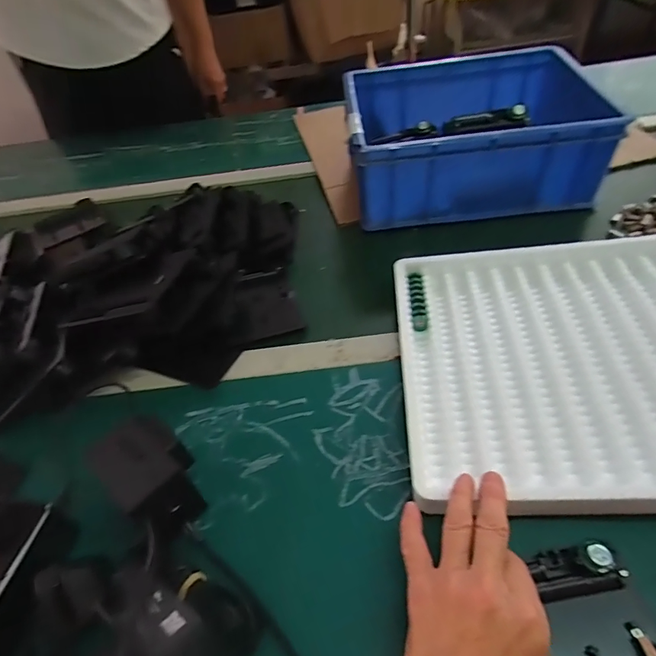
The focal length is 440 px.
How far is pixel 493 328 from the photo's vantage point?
44.8cm

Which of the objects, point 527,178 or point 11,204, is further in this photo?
point 11,204

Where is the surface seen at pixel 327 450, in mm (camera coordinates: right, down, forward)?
(0, 110, 394)

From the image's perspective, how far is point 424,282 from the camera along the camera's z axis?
49.6cm

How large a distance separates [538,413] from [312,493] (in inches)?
8.03

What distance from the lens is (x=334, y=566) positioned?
323 mm

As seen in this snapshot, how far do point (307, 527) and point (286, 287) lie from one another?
0.303 metres

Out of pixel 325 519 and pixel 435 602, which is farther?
pixel 325 519

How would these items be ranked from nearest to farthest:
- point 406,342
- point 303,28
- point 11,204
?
point 406,342
point 11,204
point 303,28

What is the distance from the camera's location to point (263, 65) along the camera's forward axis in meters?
1.886

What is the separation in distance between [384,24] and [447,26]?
0.509 metres

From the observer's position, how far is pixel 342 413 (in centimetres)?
41.9

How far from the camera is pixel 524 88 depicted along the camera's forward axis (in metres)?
0.743

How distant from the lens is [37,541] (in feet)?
1.064

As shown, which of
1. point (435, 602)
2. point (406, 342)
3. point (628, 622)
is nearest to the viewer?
point (435, 602)

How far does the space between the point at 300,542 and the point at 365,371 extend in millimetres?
177

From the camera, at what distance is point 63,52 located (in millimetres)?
962

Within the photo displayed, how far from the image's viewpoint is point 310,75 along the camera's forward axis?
6.112 ft

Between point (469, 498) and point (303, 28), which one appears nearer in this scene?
point (469, 498)

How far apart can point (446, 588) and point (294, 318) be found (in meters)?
0.342

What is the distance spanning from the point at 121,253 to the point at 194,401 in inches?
8.01

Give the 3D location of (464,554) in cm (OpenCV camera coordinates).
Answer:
(8.3, 13.8, 26.7)

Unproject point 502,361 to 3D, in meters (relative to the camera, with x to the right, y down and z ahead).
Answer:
(0.166, 0.032, 0.419)
